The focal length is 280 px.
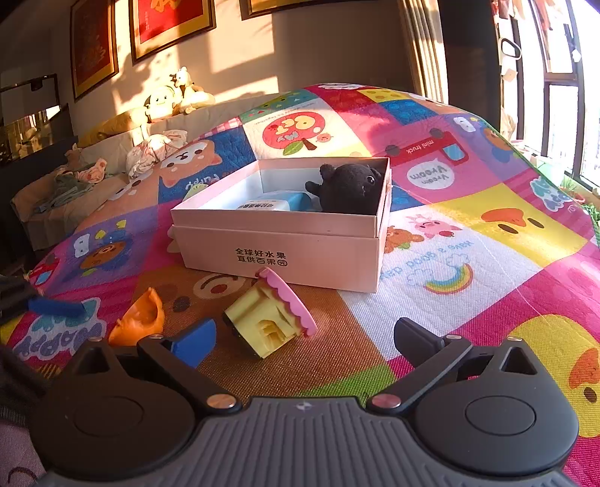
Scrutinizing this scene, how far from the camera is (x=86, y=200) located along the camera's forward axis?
107.0cm

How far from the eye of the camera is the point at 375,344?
0.177 m

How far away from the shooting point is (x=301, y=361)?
0.566 feet

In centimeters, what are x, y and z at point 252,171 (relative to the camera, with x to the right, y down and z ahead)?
(-7.3, -11.8, 38.8)

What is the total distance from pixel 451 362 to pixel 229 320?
0.131 meters

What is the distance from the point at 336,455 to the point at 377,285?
0.185m

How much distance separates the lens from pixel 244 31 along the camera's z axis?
3.830ft

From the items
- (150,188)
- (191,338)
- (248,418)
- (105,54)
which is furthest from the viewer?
(105,54)

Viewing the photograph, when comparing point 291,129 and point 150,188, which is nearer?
point 150,188

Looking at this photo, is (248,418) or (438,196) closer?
(248,418)

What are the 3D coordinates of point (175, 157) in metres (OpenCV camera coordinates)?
(-0.269, -0.199, 0.521)

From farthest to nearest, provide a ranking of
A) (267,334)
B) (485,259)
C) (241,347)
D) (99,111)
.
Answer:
(99,111) > (485,259) > (241,347) > (267,334)

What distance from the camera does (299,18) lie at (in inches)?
42.40

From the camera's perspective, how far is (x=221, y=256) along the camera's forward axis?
0.255 meters

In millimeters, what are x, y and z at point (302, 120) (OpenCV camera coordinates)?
(-2, -277, 543)

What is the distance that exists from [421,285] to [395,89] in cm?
129.4

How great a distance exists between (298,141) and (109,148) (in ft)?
5.617

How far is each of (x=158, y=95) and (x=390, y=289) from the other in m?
1.805

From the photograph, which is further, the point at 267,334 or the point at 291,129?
the point at 291,129

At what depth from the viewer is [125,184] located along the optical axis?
3.990ft

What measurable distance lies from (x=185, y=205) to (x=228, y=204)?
0.258 ft

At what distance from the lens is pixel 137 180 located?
488mm

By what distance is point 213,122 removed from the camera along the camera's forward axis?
49.09 inches
